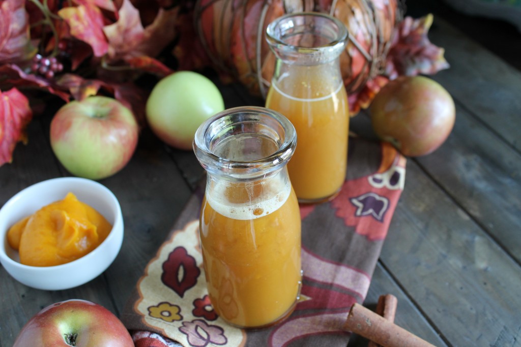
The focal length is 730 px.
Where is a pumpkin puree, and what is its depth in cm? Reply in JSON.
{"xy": [58, 233], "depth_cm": 50.1}
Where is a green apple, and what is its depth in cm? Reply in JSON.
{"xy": [93, 136], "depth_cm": 57.5}
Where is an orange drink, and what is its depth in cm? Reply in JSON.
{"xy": [250, 216], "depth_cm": 43.1}
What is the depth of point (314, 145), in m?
0.531
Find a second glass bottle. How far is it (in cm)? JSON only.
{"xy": [312, 100], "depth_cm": 51.2}
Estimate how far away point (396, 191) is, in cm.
57.7
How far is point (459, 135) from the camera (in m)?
0.641
